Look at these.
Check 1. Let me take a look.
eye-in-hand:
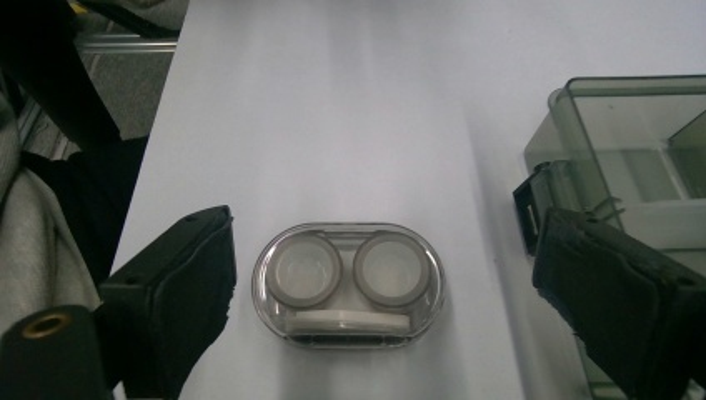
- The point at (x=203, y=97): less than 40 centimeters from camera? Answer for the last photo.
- Yes.
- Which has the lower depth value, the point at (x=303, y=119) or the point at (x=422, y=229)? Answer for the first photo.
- The point at (x=422, y=229).
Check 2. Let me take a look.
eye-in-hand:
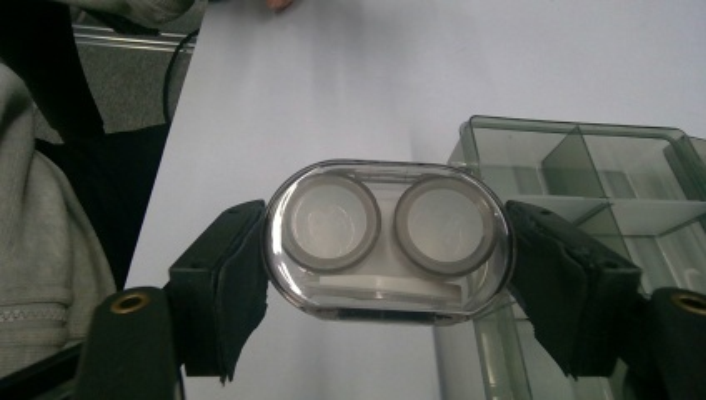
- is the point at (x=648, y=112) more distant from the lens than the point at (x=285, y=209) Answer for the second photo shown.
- Yes.
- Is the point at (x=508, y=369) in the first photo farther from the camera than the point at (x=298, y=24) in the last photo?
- No.
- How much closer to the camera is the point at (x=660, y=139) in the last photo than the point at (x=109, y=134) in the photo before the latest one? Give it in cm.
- 22.4 centimeters.
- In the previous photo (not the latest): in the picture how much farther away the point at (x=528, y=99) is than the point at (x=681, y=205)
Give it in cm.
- 7.2 centimeters.
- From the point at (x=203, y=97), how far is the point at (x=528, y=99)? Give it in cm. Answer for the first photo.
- 16.0 centimeters.
